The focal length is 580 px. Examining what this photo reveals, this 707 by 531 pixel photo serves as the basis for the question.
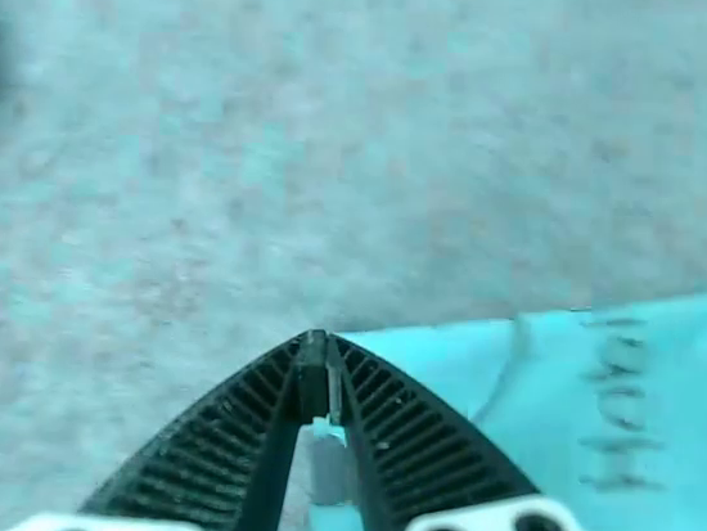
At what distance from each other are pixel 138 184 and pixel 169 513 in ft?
0.452

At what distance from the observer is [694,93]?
21.5 cm

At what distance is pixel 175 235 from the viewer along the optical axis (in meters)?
0.195

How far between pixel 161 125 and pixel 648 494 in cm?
21.8

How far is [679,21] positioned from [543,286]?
11.1cm

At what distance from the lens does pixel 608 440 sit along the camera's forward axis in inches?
8.39

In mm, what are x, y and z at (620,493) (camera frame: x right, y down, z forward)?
(98, 84, 213)

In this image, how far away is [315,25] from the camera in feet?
0.657

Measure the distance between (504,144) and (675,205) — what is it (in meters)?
0.069

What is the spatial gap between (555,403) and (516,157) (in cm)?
9.0

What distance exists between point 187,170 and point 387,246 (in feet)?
0.238

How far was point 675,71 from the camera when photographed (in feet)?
0.701

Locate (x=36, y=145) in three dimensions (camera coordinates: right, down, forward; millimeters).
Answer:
(-104, -39, 193)

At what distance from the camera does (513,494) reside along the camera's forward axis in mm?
85

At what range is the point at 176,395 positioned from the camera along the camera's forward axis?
7.59 inches

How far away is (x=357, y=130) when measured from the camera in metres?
0.200

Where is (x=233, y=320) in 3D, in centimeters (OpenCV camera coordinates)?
(-4.0, 1.8, 19.4)

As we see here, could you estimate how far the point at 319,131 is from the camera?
7.86 inches
